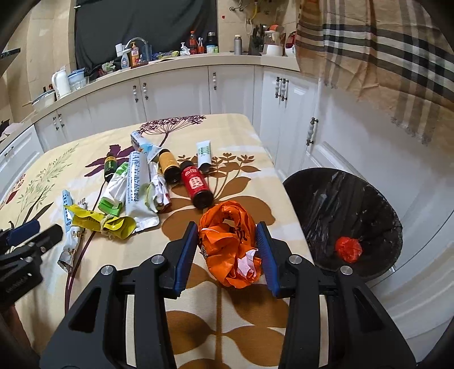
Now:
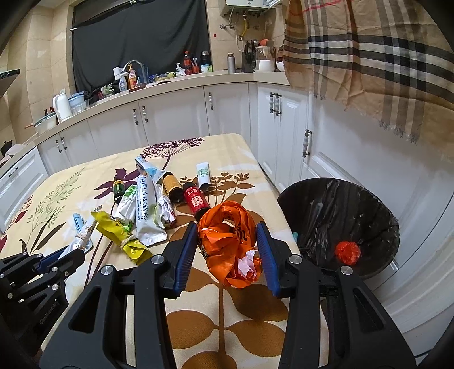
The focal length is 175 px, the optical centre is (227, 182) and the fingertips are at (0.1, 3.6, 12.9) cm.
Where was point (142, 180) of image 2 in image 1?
[135, 156]
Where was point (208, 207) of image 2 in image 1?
[208, 191]
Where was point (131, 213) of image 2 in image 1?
[122, 194]
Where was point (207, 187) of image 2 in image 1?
[207, 168]
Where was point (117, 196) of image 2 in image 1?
[108, 174]
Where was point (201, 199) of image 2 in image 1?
[201, 181]
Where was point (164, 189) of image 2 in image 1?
[159, 167]
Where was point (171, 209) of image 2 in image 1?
[166, 190]
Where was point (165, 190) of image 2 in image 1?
[161, 169]
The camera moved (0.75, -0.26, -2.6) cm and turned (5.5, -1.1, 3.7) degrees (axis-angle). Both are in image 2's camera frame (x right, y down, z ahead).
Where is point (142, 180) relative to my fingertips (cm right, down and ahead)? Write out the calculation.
Same point in image 1: (135, 156)
Lens distortion: too large to triangulate
Depth ≈ 22.8 cm
Right of the camera ≈ -12.1 cm
Down from the camera ≈ -0.4 cm
From the fingertips = (right, down, depth) - fingertips = (-12.1, -0.4, 22.8) - (0.1, 3.6, 12.9) = (-12.2, -4.0, 9.9) cm
Would closing now pinch that exact spot? no
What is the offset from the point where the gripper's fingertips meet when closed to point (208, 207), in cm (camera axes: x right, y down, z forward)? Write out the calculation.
Same point in image 1: (208, 191)
Lens distortion: small
Corrected for the turn = (208, 191) rotated by (-5.5, 1.1, -3.7) degrees = (212, 209)
Parallax in x = 212 - 208 = 4 px, too small to triangulate
Depth ≈ 20.1 cm
Right of the camera = (x - centre x) * depth / focal length = (208 - 227) * 20.1 / 175 = -2.2 cm
Down from the camera = (y - centre y) * depth / focal length = (207 - 182) * 20.1 / 175 = 2.9 cm
From the fingertips = (right, down, depth) - fingertips = (-2.2, 2.9, 20.1) - (0.1, 3.6, 12.9) = (-2.3, -0.7, 7.2) cm
Would closing now pinch that exact spot? no
